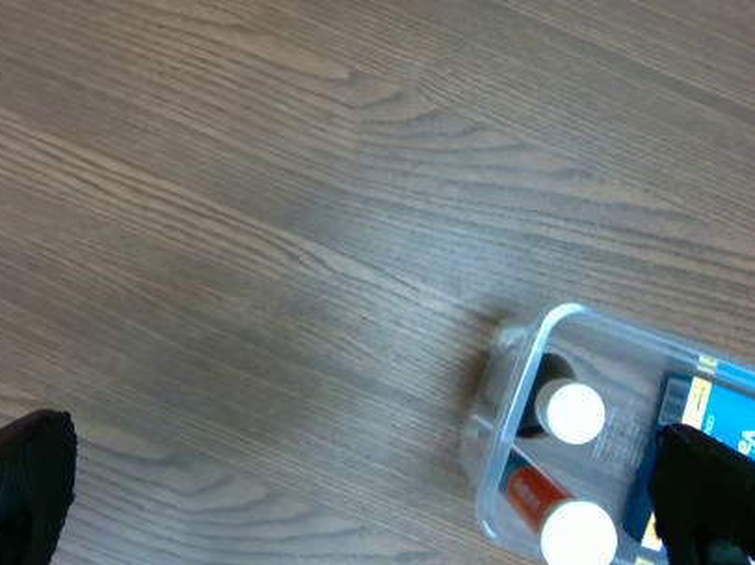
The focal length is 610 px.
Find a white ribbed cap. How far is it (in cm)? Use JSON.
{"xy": [579, 536], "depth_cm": 26.9}
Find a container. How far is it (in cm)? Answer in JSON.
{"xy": [629, 361], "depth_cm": 42.0}
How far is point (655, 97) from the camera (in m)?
0.441
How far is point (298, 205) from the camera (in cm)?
41.2
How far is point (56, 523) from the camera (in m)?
0.092
